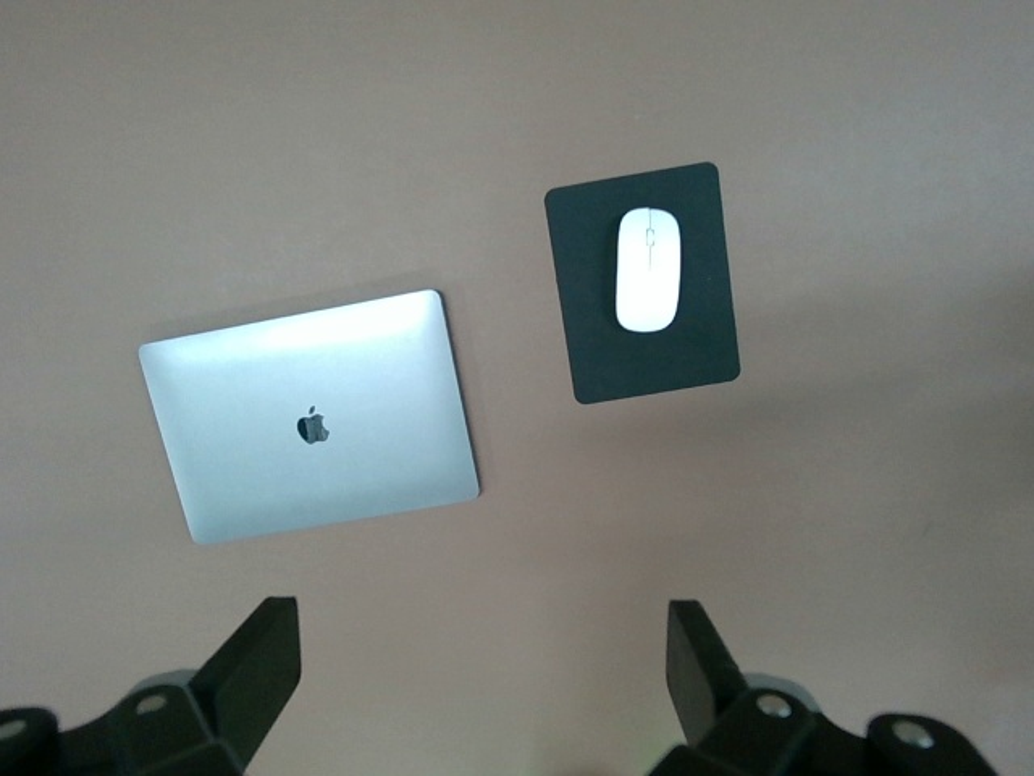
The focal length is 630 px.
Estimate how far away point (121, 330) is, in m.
0.614
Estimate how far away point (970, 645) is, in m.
0.662
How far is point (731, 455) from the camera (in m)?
0.630
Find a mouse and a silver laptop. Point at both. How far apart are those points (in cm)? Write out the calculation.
Mouse: pixel (648, 233), depth ≈ 56.9 cm
Silver laptop: pixel (314, 419), depth ≈ 62.1 cm
Gap in the image plane ≈ 36.4 cm
Depth gap = 62.1 - 56.9 = 5.2 cm
Total distance = sqrt(gap in the image plane^2 + depth gap^2) = sqrt(36.4^2 + 5.2^2) = 36.8 cm
